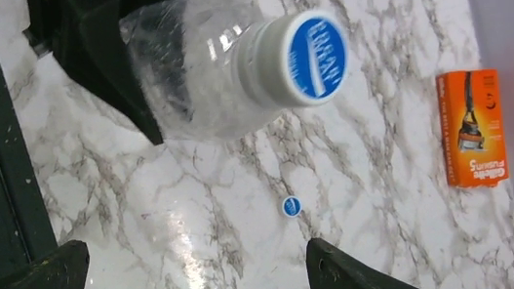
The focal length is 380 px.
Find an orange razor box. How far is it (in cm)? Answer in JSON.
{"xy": [472, 125], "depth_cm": 59.1}
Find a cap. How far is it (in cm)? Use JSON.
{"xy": [292, 57], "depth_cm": 11.4}
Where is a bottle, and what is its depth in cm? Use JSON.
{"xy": [218, 67], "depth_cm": 13.7}
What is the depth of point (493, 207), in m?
0.629
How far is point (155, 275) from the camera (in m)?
0.487
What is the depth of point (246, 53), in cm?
12.5
